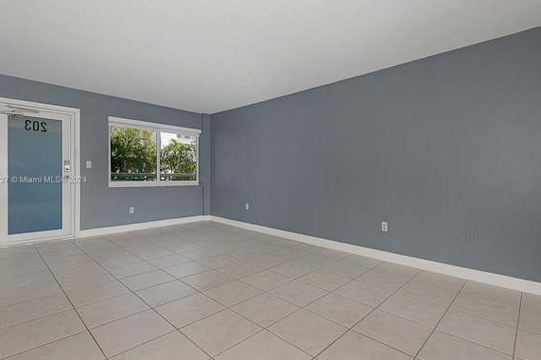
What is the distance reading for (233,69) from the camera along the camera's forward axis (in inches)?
143

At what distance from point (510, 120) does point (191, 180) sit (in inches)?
216

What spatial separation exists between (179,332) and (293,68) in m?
3.17

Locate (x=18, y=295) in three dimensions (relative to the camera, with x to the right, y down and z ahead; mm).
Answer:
(-2260, 1033, 2437)

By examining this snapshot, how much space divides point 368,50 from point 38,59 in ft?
12.9

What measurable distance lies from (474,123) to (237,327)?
3.03 m

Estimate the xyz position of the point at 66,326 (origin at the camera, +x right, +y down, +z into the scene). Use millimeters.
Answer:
(-1463, 1051, 1953)

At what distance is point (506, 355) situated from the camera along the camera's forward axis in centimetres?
171

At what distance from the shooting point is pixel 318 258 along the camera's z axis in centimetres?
364

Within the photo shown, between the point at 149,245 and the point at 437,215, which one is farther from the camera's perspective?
the point at 149,245

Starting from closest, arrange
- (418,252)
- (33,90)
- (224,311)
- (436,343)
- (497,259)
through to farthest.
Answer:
1. (436,343)
2. (224,311)
3. (497,259)
4. (418,252)
5. (33,90)

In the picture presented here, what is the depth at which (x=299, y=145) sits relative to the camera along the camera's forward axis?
455cm

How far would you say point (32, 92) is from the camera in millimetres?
4120

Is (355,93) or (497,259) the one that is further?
(355,93)

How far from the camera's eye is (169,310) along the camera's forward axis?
221cm

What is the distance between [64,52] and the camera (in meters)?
3.13

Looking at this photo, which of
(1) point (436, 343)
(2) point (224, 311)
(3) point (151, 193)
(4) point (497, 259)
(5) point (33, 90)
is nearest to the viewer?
(1) point (436, 343)

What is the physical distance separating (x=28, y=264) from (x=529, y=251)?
538cm

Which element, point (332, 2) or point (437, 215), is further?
point (437, 215)

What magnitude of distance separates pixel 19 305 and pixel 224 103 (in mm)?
4198

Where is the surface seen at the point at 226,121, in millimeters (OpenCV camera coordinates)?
(-963, -1281, 5975)

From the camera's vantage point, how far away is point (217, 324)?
2.01 meters

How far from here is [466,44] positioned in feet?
9.53
